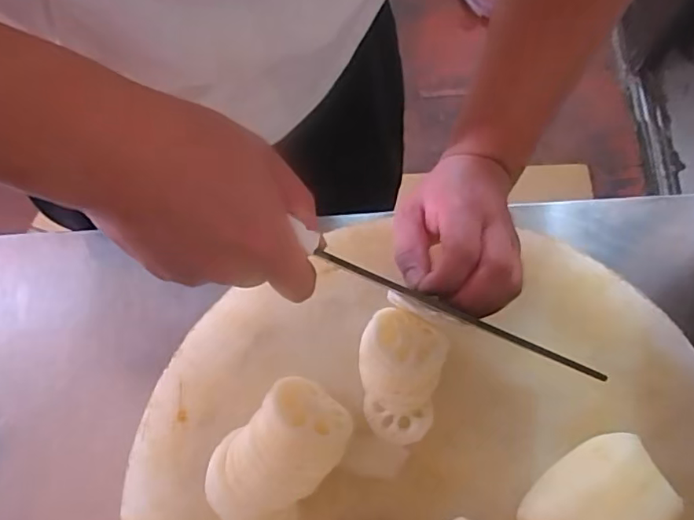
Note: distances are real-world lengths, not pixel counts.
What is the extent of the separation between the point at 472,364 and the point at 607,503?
0.133 metres

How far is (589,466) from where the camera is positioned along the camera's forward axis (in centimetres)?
34.2

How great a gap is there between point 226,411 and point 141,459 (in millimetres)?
73

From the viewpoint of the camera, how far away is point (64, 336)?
505 mm

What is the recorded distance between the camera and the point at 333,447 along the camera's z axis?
1.189ft

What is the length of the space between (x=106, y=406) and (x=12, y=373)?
98mm

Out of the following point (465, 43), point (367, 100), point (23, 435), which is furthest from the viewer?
point (465, 43)

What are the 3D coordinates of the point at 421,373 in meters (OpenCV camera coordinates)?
(0.056, 0.087, 0.397)

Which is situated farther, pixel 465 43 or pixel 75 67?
pixel 465 43

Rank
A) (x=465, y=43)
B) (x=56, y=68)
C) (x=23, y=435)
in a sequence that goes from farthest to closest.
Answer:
(x=465, y=43)
(x=23, y=435)
(x=56, y=68)

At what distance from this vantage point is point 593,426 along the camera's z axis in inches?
15.96

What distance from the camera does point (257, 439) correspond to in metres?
0.360

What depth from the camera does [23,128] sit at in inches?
9.23

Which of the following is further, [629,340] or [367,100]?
[367,100]

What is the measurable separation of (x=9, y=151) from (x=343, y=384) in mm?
270

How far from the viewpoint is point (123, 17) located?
0.290m

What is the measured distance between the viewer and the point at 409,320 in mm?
428

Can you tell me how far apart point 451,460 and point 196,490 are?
193 mm

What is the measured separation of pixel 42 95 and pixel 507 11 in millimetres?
322

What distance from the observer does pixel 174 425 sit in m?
0.403

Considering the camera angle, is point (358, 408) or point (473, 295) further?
point (358, 408)

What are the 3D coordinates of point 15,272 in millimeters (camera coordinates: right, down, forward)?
(-328, 16, 533)

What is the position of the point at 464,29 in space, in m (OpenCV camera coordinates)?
(0.353, -0.681, 1.741)
